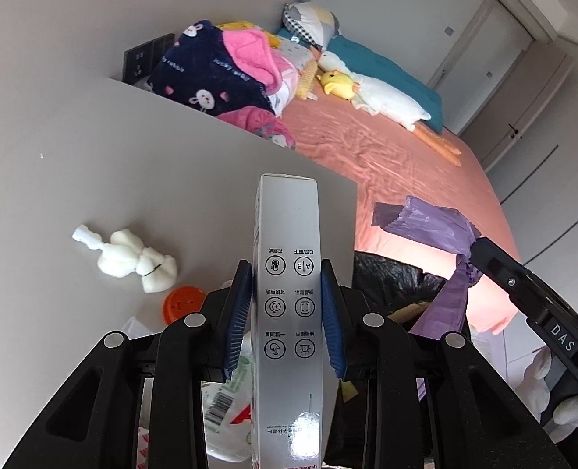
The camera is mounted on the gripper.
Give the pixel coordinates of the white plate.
I can't answer that: there isn't a white plate in the photo.
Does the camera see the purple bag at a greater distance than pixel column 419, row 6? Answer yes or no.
no
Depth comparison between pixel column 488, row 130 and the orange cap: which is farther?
For pixel column 488, row 130 versus the orange cap, the deeper object is pixel column 488, row 130.
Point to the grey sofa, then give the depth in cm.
The camera can't see the grey sofa from here.
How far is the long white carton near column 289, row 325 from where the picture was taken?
From the viewpoint of this photo, the long white carton near column 289, row 325 is 10.2 cm away.
